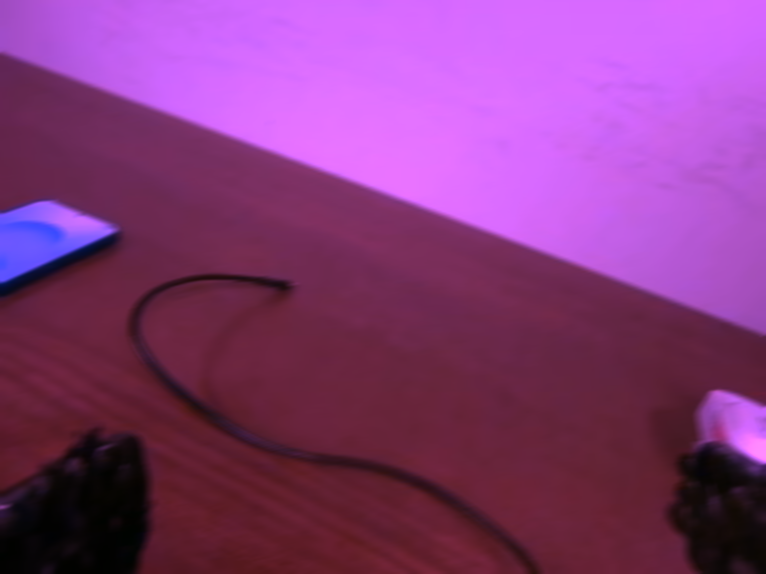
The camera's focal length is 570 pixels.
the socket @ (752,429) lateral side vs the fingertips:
Right.
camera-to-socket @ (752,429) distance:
34 cm.
